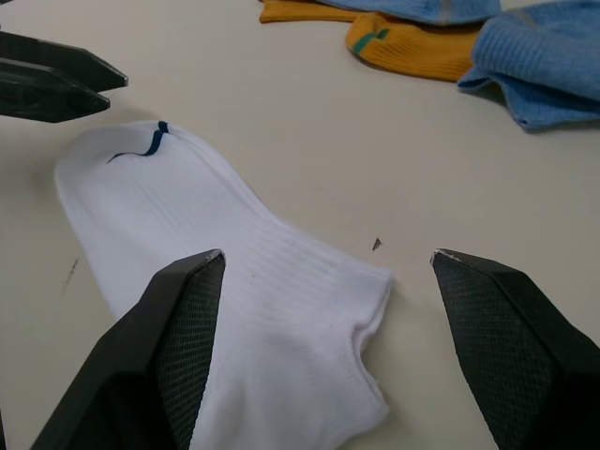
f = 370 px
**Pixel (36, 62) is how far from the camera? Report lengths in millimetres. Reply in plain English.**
223 mm from the camera.

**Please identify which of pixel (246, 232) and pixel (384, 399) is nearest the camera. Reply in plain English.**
Pixel (384, 399) is closer.

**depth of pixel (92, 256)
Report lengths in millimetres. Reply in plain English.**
185 mm or so.

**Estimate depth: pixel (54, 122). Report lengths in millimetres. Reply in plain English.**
I'd estimate 202 mm.

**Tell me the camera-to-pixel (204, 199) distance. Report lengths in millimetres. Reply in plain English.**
Approximately 196 mm.

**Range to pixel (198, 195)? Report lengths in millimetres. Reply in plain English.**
Pixel (198, 195) sits about 199 mm away.

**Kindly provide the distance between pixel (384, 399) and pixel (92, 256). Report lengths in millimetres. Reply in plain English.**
That's roughly 154 mm.

